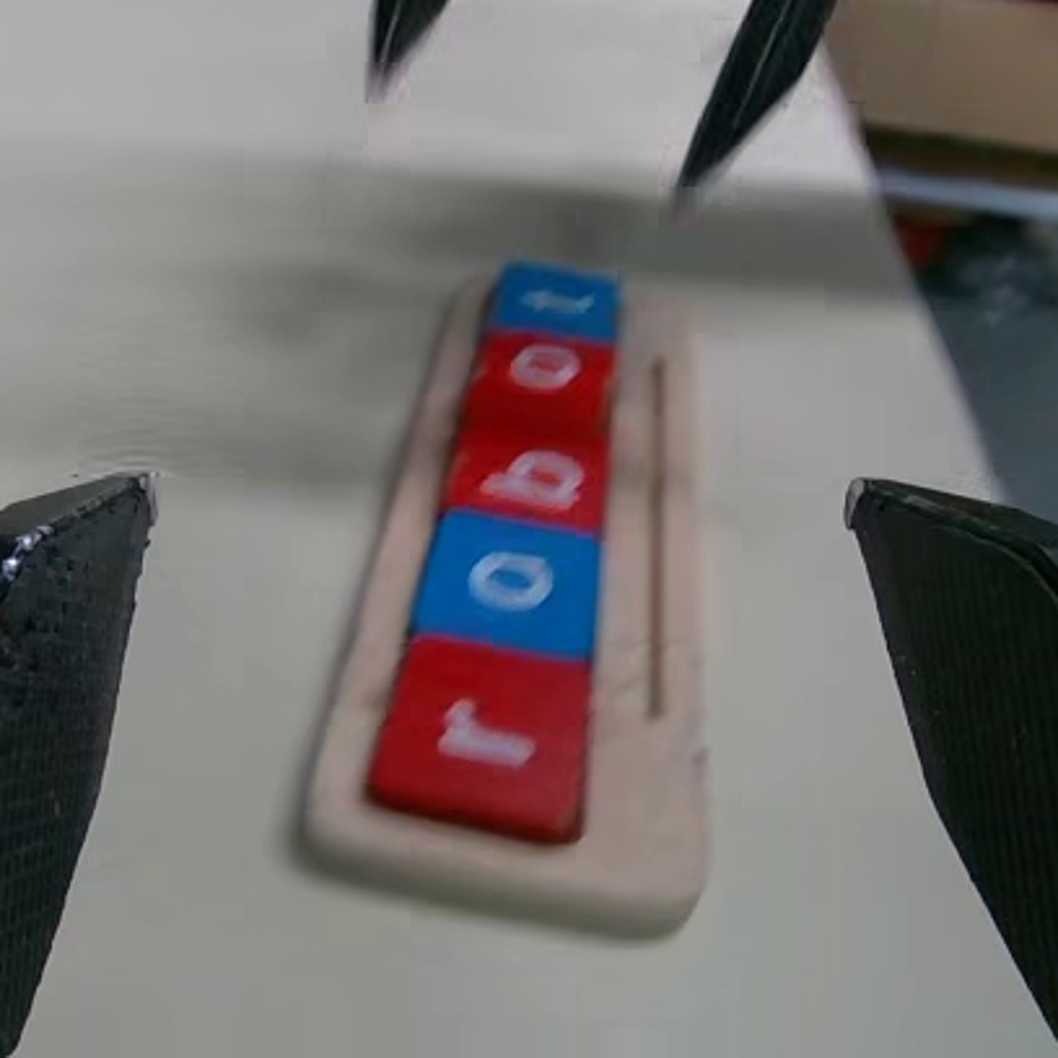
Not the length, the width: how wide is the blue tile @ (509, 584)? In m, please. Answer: 0.030
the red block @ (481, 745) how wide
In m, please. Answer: 0.031
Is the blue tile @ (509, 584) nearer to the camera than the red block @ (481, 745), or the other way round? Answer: red block
